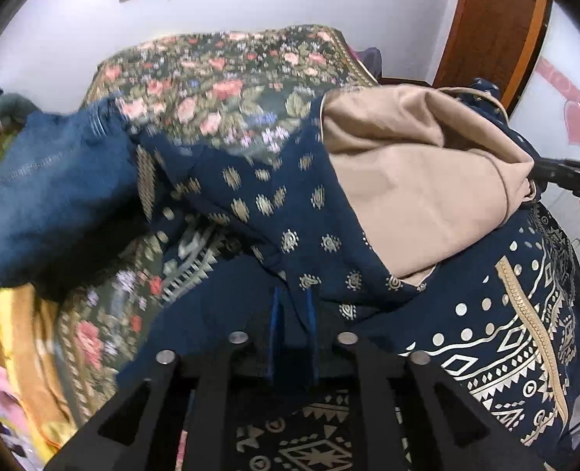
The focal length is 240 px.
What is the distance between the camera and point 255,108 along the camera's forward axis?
25.8 cm

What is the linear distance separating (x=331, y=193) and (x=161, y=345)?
132 mm

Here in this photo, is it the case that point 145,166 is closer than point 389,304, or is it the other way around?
point 389,304

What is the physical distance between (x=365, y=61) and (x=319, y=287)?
1.52m

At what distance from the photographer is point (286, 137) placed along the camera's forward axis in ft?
0.80

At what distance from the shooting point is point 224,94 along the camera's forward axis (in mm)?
269

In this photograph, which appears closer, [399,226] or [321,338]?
[321,338]

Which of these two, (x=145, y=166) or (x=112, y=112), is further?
(x=112, y=112)

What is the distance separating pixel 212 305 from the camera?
0.458ft

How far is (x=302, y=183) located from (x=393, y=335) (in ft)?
0.30

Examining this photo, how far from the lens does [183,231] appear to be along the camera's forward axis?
0.581 feet

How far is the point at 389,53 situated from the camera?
132.1cm

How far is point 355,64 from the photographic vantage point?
548 millimetres

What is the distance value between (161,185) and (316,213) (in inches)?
4.28

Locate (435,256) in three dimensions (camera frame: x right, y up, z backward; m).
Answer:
(0.078, -0.012, -0.110)

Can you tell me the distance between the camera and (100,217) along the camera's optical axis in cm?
16.3

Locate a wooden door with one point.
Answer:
(487, 34)

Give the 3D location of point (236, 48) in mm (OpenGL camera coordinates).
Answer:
(-141, 481, -457)
